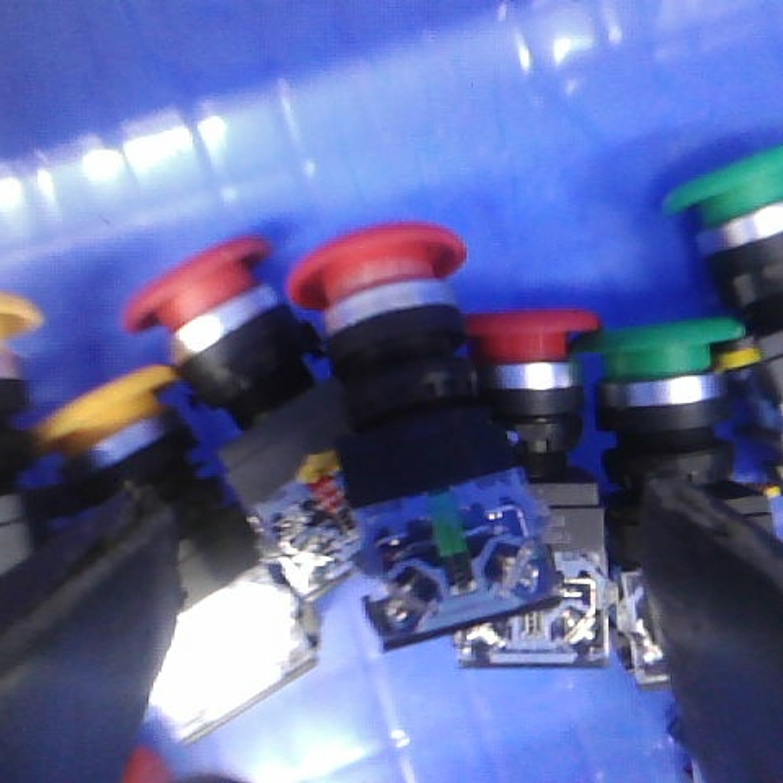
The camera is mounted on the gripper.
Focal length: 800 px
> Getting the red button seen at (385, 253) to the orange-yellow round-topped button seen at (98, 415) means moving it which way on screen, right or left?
left
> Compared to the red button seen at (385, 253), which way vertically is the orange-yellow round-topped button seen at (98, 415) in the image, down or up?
down
